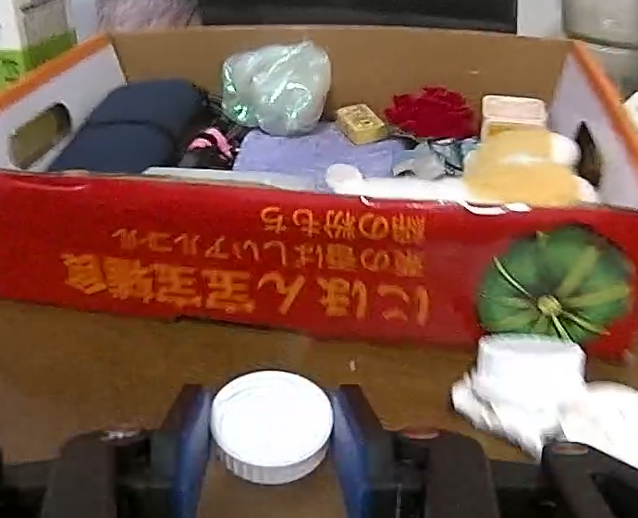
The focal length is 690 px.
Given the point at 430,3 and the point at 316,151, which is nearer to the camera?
the point at 316,151

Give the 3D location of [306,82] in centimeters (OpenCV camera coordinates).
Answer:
(-0.7, -10.4, 40.0)

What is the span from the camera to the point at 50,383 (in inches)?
10.13

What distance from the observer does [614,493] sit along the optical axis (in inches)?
3.22

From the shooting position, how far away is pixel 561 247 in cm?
22.6

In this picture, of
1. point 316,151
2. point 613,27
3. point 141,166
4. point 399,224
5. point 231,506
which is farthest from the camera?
point 613,27

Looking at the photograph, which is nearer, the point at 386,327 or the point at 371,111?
the point at 386,327

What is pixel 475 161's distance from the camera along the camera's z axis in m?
0.306

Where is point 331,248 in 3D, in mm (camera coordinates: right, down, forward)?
(4, -4, 245)

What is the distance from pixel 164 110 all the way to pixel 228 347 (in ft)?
0.596

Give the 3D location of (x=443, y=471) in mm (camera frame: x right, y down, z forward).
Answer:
(16, 28, 87)

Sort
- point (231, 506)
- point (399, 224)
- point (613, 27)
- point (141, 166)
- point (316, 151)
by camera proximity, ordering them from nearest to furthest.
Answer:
point (231, 506) < point (399, 224) < point (141, 166) < point (316, 151) < point (613, 27)

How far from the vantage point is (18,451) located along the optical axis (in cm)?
22.6

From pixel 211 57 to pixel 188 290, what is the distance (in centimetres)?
23.1

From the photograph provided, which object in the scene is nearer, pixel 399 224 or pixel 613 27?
pixel 399 224

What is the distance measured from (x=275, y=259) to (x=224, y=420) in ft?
0.434

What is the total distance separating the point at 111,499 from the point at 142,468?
19 mm

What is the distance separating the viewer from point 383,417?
240mm

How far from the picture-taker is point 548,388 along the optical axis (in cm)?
22.0

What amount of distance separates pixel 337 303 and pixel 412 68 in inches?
8.74

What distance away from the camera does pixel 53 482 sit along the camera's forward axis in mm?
78

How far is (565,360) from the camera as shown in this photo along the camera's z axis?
223 millimetres

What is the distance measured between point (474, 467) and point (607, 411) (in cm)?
15.8
